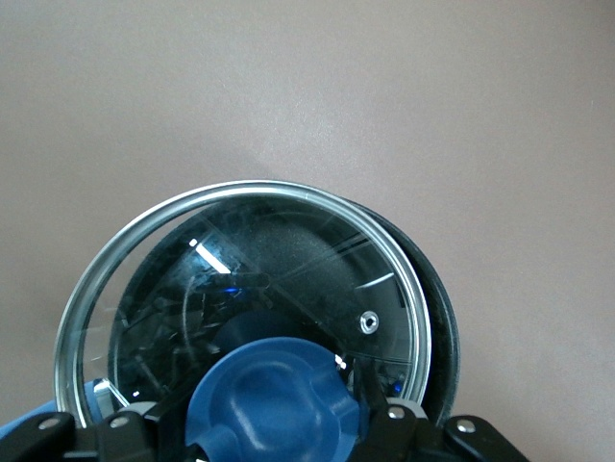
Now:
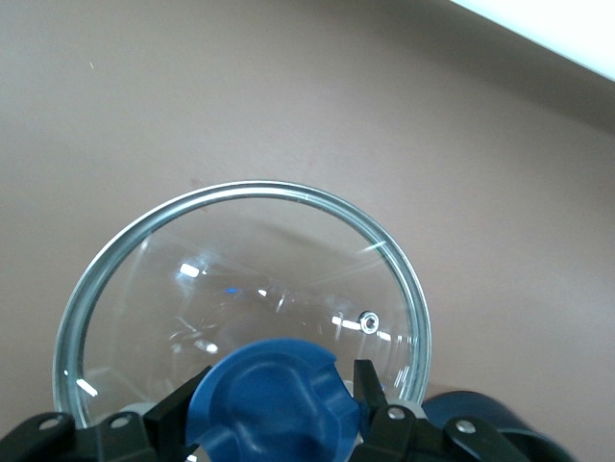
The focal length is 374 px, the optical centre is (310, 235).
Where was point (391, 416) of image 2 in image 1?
on the gripper
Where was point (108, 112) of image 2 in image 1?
out of view
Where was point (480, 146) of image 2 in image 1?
out of view
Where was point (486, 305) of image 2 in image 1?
[405, 104]
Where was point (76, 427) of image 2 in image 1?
on the gripper
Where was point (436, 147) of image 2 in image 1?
out of view
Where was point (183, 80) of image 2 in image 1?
out of view
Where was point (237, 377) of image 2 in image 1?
moved
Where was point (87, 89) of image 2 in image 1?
out of view
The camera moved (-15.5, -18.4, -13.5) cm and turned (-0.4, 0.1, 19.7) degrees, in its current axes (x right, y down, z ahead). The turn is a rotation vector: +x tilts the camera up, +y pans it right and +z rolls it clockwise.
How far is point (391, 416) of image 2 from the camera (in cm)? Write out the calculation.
In image 1: it moves with the camera, so can't triangulate
Depth ≈ 11.1 cm
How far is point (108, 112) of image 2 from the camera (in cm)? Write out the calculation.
In image 1: out of view, so can't triangulate
Depth ≈ 36.1 cm
